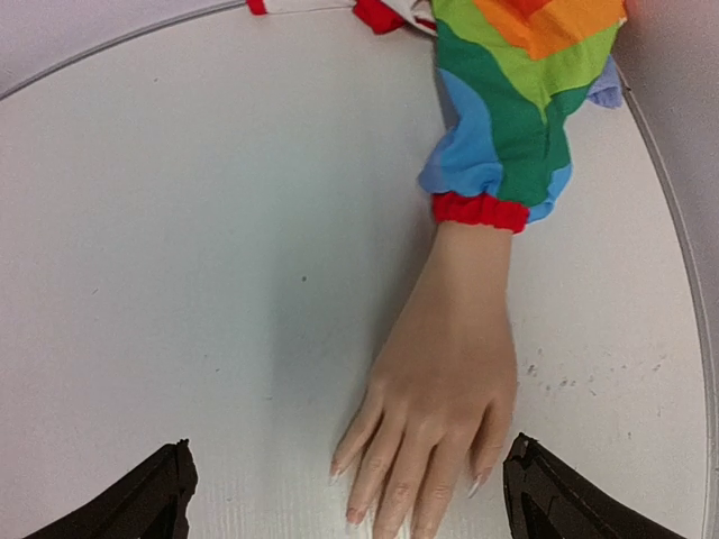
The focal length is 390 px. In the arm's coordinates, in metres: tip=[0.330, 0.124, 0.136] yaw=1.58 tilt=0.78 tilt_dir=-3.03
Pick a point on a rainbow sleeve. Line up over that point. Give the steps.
Rainbow sleeve: pixel (520, 62)
Where the gripper would land: (378, 423)
Error right in the image ≈ 0.110 m
Error up in the image ≈ 0.227 m
Image right, in the arm's axes = (cos(yaw), sin(yaw)) = (cos(1.58), sin(1.58)) = (-0.009, 1.000)
Image up, in the arm's axes = (-sin(yaw), cos(yaw)) = (-1.000, -0.009)
Move = error right · image right + error up · image up = 0.110 · (-0.009, 1.000) + 0.227 · (-1.000, -0.009) = (-0.228, 0.108) m
Goal = tip + move = (0.330, 0.124) + (-0.228, 0.108) = (0.102, 0.232) m
Length of the move = √((-0.228)² + 0.108²) = 0.252 m
Lined up to begin with (within 0.02 m)? 0.252 ≥ 0.02, so no
